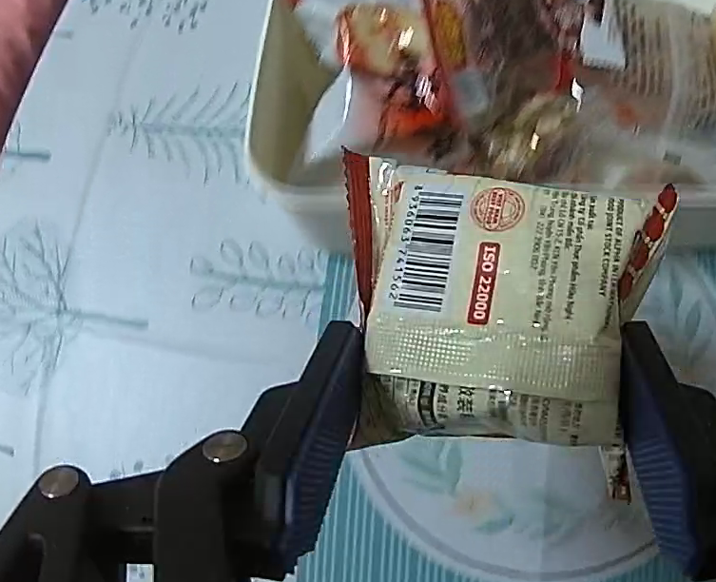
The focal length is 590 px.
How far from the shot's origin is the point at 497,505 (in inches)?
10.06

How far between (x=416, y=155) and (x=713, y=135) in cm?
15.8

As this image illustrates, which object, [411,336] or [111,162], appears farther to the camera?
[111,162]

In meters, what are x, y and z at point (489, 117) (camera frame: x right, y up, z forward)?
(0.056, 0.075, 0.240)

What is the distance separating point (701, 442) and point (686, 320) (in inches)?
9.22

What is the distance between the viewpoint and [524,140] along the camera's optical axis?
251 millimetres

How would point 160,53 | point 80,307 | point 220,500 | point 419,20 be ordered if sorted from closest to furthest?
point 220,500
point 419,20
point 80,307
point 160,53

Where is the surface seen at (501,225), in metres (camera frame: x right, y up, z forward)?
(0.028, 0.013, 0.111)

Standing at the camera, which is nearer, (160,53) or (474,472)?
(474,472)

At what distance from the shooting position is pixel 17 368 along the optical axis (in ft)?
0.931

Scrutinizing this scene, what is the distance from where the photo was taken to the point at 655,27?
264 millimetres

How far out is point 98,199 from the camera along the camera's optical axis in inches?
12.02

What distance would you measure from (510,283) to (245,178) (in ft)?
0.730

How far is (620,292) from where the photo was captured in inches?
4.03

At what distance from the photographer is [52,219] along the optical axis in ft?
0.998

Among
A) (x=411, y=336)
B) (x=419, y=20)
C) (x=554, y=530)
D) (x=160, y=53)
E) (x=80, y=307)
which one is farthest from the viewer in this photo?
(x=160, y=53)

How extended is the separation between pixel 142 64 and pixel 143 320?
0.517ft

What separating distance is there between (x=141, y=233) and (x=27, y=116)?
0.415 ft

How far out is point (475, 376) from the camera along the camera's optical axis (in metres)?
0.106

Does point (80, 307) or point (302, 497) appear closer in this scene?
point (302, 497)

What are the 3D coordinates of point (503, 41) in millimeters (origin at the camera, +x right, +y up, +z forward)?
(62, 108, 233)

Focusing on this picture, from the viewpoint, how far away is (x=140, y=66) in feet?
1.072

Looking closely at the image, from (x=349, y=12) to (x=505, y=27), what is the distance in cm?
7.0
